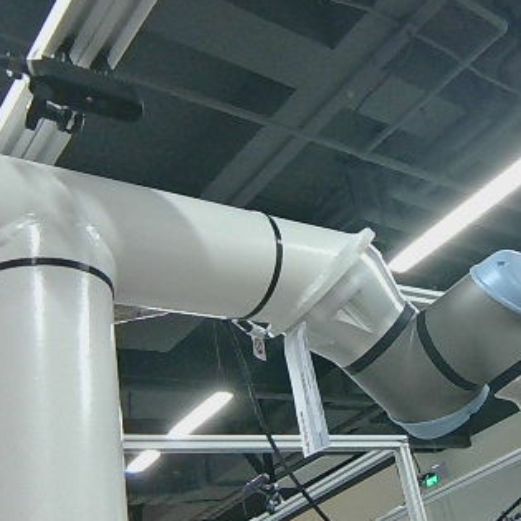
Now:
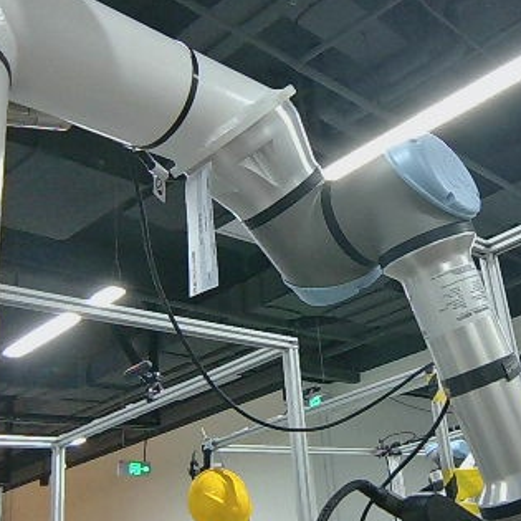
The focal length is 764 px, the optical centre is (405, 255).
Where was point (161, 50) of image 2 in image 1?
[243, 225]
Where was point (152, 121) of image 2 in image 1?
[246, 295]
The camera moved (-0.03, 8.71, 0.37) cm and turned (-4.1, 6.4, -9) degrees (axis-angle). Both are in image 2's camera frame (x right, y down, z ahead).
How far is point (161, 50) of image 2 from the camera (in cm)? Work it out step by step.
Same point in image 1: (243, 225)
Lens distortion: small
Without the rotation = (243, 225) rotated by (4.1, -6.4, 9) degrees = (162, 136)
Disparity in y = 136 - 50 = 86 px
Pixels from centre = 136 - 255 = -119 px
Depth = (focal length * move down - pixels from centre * move ahead) / disparity = (764 * 8.71 - (-119) * 0.37) / 86 = (6654.44 - (-44.03)) / 86 = 6698.47 / 86 = 77.9 cm
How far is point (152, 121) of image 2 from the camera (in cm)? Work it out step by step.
Same point in image 1: (246, 295)
Lens distortion: small
Without the rotation = (246, 295) rotated by (4.1, -6.4, 9) degrees = (155, 208)
Disparity in y = 208 - 121 = 87 px
Pixels from centre = 208 - 255 = -47 px
Depth = (focal length * move down - pixels from centre * move ahead) / disparity = (764 * 8.71 - (-47) * 0.37) / 87 = (6654.44 - (-17.39)) / 87 = 6671.83 / 87 = 76.7 cm
